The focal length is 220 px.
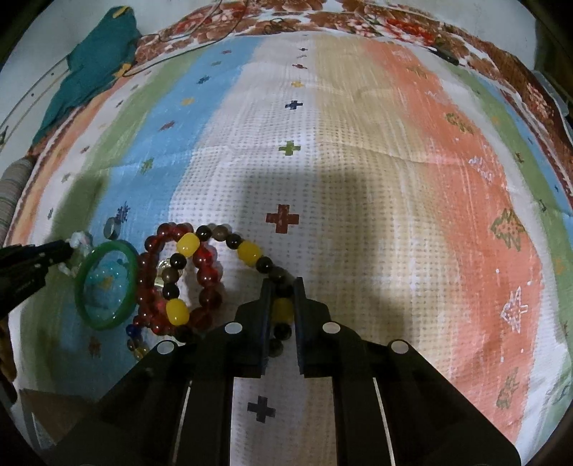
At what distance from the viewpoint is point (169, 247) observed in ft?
0.449

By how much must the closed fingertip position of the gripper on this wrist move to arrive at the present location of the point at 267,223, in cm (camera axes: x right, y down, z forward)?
(-1.3, -4.3, 0.6)

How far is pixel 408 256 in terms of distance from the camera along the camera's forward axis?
0.389ft

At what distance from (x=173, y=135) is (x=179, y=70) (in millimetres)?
236

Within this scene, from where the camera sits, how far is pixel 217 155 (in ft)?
0.546

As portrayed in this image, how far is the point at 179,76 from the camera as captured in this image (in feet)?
0.896

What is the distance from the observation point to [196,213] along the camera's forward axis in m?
0.144

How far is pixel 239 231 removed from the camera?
135mm

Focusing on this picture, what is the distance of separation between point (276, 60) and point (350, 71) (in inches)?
4.46

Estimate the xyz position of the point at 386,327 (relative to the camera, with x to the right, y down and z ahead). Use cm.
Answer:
(5.6, 5.1, 10.4)

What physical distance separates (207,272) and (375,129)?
0.173 meters

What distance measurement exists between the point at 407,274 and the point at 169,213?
0.545 ft

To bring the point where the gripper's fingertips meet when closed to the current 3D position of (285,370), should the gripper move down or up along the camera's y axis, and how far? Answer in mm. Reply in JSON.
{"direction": "down", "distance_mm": 35}

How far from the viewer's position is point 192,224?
14.1 cm

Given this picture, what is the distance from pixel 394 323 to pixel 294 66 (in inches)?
12.28

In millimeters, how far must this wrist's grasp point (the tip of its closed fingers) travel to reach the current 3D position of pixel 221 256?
46

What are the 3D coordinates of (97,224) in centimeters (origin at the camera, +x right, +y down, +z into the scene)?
(-18.4, -1.0, 15.6)

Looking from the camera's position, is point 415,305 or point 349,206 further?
point 349,206

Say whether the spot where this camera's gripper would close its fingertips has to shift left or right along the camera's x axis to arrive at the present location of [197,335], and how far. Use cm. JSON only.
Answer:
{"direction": "left", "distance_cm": 5.1}

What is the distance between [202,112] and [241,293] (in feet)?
0.652

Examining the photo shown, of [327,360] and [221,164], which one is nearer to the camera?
[327,360]

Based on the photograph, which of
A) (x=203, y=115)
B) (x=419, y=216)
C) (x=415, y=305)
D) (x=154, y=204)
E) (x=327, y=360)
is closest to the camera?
(x=327, y=360)

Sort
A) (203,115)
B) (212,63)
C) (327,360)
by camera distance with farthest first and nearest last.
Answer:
1. (212,63)
2. (203,115)
3. (327,360)

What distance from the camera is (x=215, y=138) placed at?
0.177 m

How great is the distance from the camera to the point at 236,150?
6.54 inches

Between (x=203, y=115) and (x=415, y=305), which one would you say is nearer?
(x=415, y=305)

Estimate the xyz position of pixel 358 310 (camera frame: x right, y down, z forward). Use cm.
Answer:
(3.9, 4.1, 11.0)
